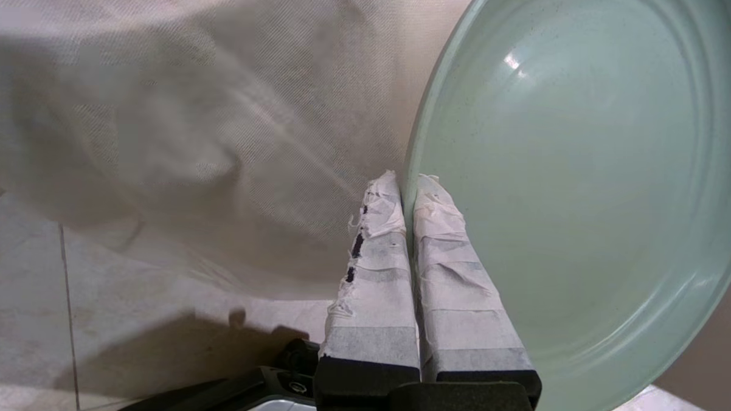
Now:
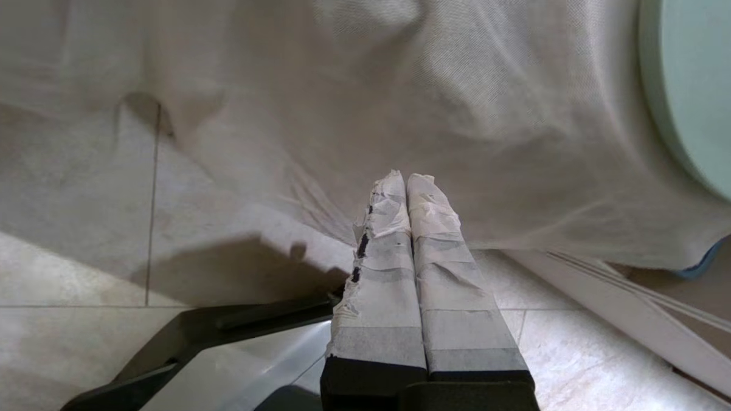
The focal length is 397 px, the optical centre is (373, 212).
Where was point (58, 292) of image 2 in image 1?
out of view
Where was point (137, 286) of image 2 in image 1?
[64, 391]
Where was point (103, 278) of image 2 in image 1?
[22, 393]
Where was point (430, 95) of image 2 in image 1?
[274, 230]
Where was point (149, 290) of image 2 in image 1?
[78, 393]
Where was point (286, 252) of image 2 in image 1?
[225, 320]
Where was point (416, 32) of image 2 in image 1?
[238, 187]
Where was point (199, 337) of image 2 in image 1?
out of view
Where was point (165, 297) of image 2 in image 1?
[98, 396]
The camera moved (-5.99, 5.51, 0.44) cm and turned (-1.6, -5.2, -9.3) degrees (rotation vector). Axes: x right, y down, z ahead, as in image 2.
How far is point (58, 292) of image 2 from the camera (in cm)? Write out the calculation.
In image 1: out of view, so can't triangulate
Depth ≈ 54.6 cm
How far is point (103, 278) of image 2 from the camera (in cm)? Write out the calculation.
In image 1: (22, 393)
Lens distortion: small
Corrected for the turn = (22, 393) rotated by (1.6, 5.2, 9.3) degrees = (63, 316)
Shift in x = 63 − 103 = -40 px
Pixels from centre = 63 − 373 = -310 px
Depth = (focal length × move right − pixels from centre × move ahead) / shift = (397 × (-5.99) − (-310) × 0.44) / (-40) = (-2378.03 − (-136.4)) / (-40) = -2241.63 / (-40) = 56.0 cm
